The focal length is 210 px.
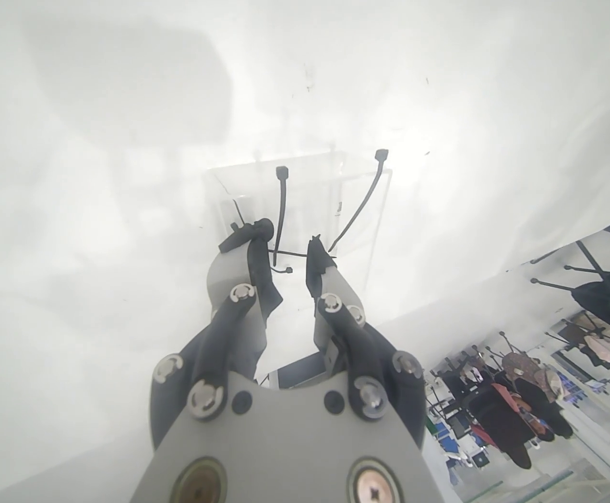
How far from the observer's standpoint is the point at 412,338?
7.492ft

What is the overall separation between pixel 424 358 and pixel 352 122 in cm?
340.1

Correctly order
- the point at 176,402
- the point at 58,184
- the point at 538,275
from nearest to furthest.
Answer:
1. the point at 176,402
2. the point at 58,184
3. the point at 538,275

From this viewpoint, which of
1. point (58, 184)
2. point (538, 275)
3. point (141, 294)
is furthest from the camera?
point (538, 275)

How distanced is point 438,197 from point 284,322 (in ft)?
0.64

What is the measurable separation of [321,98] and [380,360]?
0.13 meters

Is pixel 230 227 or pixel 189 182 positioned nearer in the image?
pixel 189 182

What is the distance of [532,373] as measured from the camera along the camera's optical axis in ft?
9.13

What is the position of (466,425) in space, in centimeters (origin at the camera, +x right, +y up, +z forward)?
(256.6, -276.8, 358.8)

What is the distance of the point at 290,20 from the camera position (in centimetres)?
9.7

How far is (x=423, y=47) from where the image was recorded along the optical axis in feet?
0.41

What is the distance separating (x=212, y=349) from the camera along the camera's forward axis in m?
0.07

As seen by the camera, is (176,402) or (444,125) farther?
(444,125)

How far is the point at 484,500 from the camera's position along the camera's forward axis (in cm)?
407.4

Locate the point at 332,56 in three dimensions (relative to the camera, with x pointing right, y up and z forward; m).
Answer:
(0.014, 0.101, 0.111)

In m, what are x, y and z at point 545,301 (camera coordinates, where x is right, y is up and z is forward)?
(3.151, -0.658, 3.000)

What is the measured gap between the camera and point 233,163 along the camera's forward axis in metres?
0.12

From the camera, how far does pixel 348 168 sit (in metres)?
0.15

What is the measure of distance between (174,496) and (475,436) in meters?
5.87

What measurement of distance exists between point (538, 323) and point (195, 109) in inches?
201.94

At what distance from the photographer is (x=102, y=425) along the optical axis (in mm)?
219

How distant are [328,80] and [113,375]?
0.940 ft
